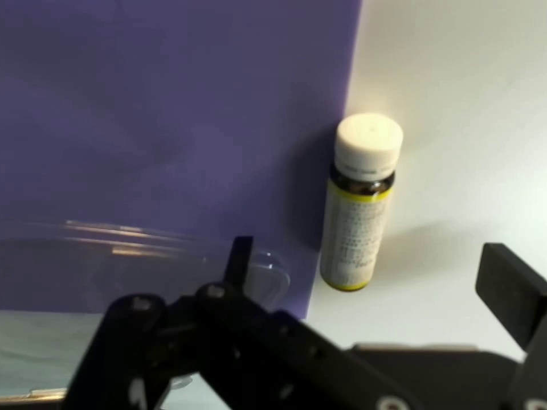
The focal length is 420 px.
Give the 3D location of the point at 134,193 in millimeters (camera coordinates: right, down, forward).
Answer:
(-58, -5, 179)

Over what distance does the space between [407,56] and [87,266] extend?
174mm

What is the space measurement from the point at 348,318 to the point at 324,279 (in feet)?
0.25

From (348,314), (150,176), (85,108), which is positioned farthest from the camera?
(348,314)

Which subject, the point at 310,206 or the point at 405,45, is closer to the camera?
the point at 405,45

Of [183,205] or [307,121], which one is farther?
[183,205]

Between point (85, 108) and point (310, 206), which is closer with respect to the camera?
point (85, 108)

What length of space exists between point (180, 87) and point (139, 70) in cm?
1.4

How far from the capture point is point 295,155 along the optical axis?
6.51 inches

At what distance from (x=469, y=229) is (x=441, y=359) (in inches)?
4.83

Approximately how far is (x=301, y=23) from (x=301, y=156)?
5.2 centimetres

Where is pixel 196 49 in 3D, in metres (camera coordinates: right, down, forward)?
(-0.025, -0.050, 0.136)

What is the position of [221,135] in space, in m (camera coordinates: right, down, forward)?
(-0.019, -0.026, 0.159)

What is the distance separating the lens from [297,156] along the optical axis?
0.17 meters

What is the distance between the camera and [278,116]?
0.502ft

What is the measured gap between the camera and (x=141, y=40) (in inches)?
5.26

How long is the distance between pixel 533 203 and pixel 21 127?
8.40 inches

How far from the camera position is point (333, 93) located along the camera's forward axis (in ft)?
0.48

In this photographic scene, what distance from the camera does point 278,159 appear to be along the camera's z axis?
167mm

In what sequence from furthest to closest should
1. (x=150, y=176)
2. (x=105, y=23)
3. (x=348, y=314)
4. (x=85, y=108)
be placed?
1. (x=348, y=314)
2. (x=150, y=176)
3. (x=85, y=108)
4. (x=105, y=23)

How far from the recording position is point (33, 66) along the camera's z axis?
14.0 cm

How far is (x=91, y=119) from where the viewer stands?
154 millimetres

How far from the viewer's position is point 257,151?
16.4 centimetres
